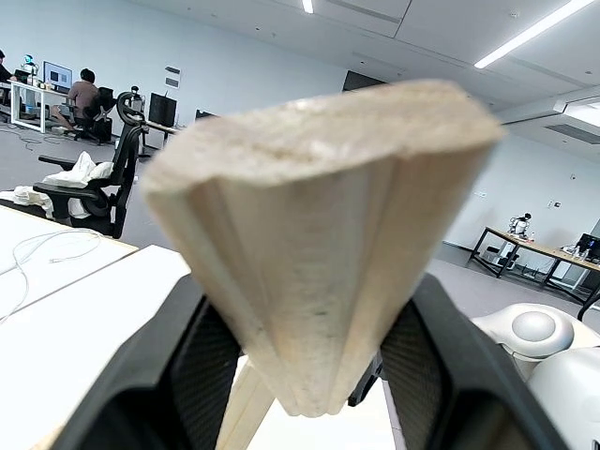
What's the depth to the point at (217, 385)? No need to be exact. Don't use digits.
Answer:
Seventy-one millimetres
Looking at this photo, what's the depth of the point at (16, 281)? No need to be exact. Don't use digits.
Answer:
Five hundred sixty millimetres
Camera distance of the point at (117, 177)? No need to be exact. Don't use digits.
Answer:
One thousand five hundred twenty-nine millimetres
